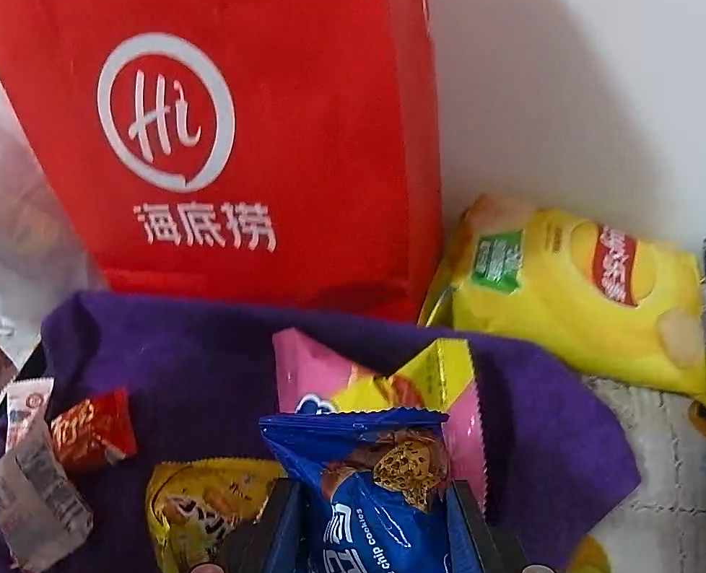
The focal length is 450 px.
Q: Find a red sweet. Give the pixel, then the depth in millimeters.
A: x=94, y=432, 215 mm
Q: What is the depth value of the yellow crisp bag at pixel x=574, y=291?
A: 223 mm
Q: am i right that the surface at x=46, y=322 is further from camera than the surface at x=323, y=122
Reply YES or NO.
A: YES
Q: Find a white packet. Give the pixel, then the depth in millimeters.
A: x=32, y=501, 168 mm
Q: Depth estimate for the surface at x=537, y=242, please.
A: 243 mm
